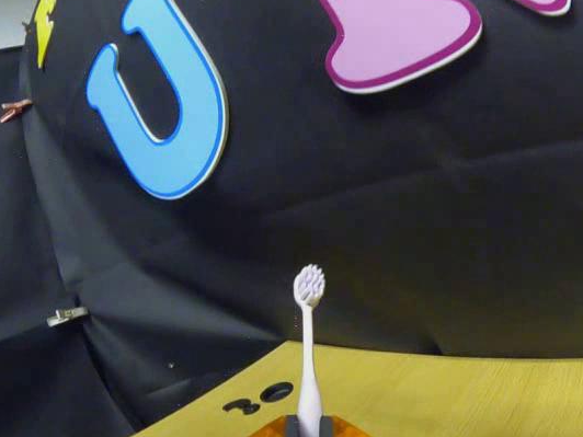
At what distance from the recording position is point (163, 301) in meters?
0.708

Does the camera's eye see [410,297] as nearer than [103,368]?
Yes

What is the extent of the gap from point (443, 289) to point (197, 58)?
36.1 centimetres

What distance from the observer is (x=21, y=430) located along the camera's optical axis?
0.610 metres

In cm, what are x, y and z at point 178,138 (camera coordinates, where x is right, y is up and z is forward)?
(-13.6, 11.3, 40.7)

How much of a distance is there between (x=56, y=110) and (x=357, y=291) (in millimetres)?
819

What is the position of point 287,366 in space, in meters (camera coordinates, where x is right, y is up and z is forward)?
(-0.007, -0.263, 0.513)

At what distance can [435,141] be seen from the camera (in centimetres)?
24.2

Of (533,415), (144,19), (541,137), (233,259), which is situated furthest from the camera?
(233,259)

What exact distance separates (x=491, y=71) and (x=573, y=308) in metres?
0.231

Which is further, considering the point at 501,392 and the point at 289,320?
the point at 289,320

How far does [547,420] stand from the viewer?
19.8cm

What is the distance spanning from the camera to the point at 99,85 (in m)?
0.477

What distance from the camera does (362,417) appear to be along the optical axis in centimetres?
32.5

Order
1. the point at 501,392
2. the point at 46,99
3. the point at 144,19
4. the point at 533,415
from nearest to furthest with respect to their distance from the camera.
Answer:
the point at 533,415 → the point at 501,392 → the point at 144,19 → the point at 46,99

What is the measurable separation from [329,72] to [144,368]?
83.9cm

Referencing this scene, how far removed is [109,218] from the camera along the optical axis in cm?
73.9

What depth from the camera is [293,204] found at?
0.371 metres

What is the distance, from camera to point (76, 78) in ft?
1.749

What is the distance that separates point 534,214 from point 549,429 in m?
0.209

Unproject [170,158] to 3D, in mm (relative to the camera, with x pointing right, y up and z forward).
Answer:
(-156, 92, 438)

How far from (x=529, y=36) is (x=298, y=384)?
1.684 feet
